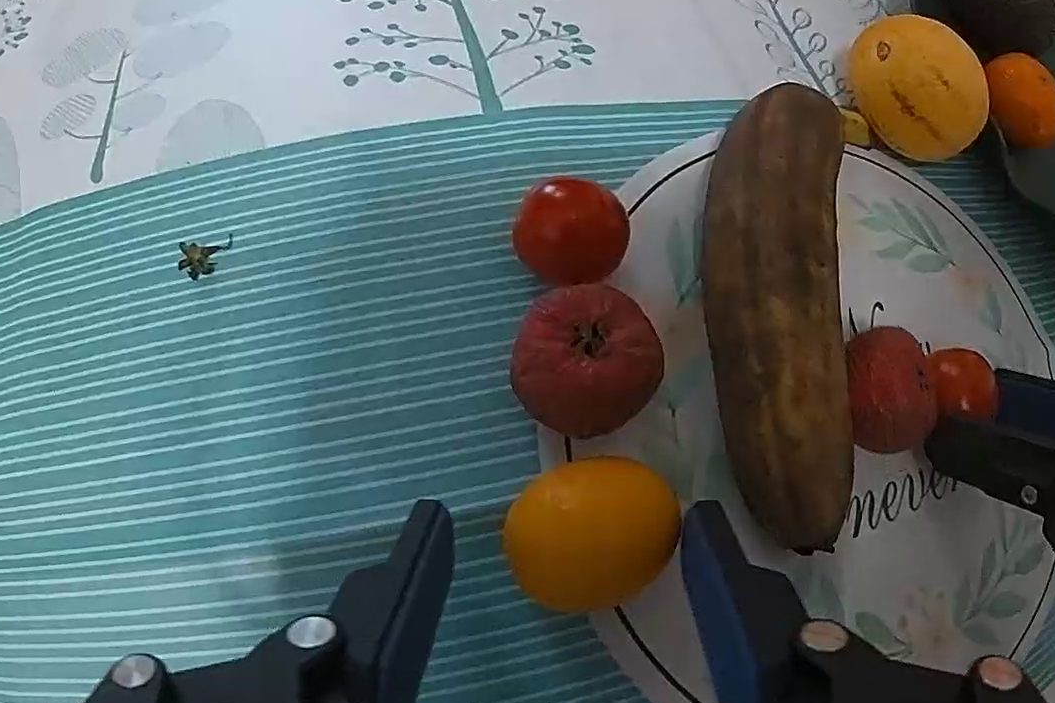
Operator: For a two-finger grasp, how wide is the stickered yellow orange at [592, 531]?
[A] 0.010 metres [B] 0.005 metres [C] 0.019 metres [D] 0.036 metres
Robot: [D]
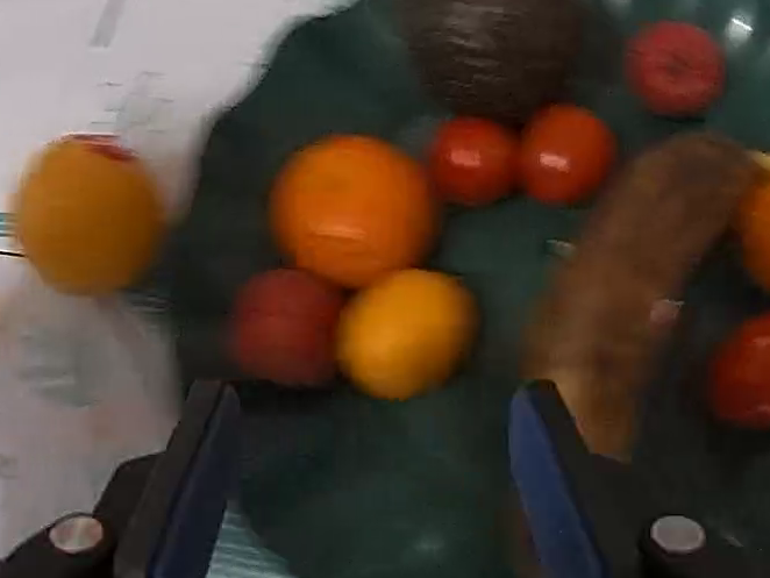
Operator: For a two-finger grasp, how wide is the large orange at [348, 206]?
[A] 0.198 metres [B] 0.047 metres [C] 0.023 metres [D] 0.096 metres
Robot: [B]
